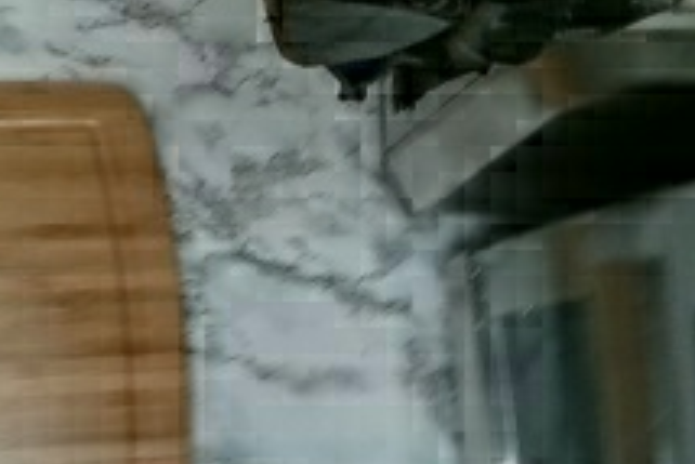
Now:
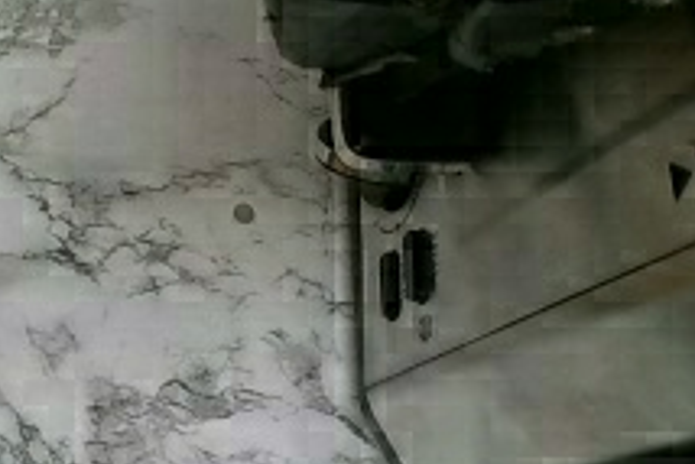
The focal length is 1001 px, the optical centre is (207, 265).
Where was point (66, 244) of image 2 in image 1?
[215, 79]
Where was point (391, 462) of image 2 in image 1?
[396, 193]
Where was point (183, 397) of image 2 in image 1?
[283, 164]
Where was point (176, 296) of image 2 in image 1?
[278, 107]
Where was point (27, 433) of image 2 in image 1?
[199, 182]
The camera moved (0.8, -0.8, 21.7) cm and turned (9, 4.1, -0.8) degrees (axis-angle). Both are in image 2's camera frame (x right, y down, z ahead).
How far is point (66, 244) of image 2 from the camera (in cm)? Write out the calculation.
In image 1: (215, 79)
Lens distortion: small
Corrected for the turn = (215, 79) rotated by (-9, -4.1, 0.8) degrees = (145, 238)
Parallax in x = 145 - 66 = 79 px
Pixels from centre = 145 - 207 = -62 px
Depth = (focal length * move right - pixels from centre * move ahead) / parallax = (1001 * 0.8 - (-62) * 21.7) / 79 = (800.8 - (-1345.4)) / 79 = 2146.2 / 79 = 27.2 cm
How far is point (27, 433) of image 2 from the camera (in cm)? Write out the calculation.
In image 1: (199, 182)
Lens distortion: small
Corrected for the turn = (199, 182) rotated by (-9, -4.1, 0.8) degrees = (127, 339)
Parallax in x = 127 - 27 = 100 px
Pixels from centre = 127 - 207 = -80 px
Depth = (focal length * move right - pixels from centre * move ahead) / parallax = (1001 * 0.8 - (-80) * 21.7) / 100 = (800.8 - (-1736)) / 100 = 2536.8 / 100 = 25.4 cm
